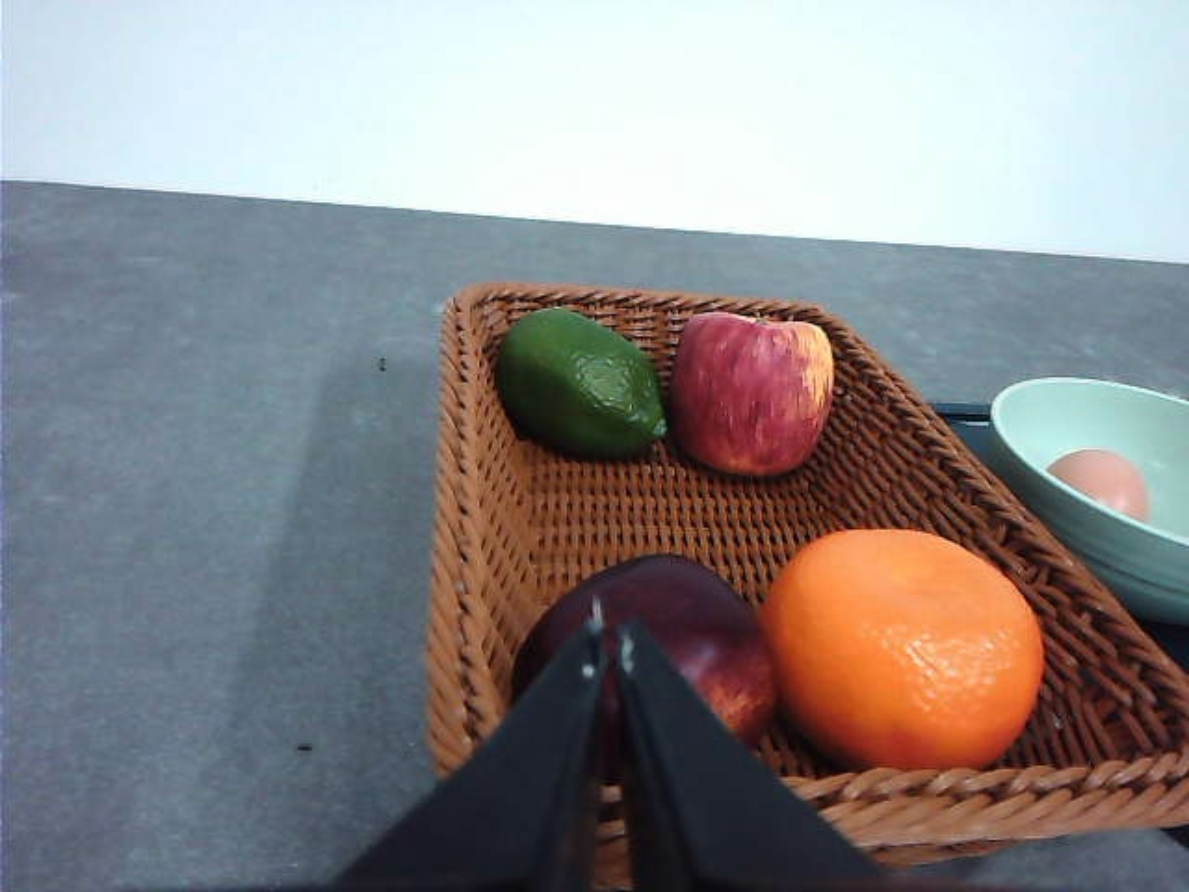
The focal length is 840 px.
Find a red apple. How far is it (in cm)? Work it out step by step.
Location: (753, 380)
Edges: (669, 385), (830, 405)
Apparent size = √((830 - 669)² + (405 - 385)²) = 162 px
True size ≈ 6.8 cm
Distance from the camera = focal length × true size / apparent size = 840 × 6.8 / 162 = 35.3 cm
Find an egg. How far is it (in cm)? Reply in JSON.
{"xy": [1104, 474], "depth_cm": 35.7}
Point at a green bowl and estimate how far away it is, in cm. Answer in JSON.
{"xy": [1046, 419], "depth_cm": 39.3}
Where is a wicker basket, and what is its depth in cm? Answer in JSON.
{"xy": [530, 519], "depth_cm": 33.3}
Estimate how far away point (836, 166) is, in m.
0.728
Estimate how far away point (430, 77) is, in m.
0.638
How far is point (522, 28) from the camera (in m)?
0.630
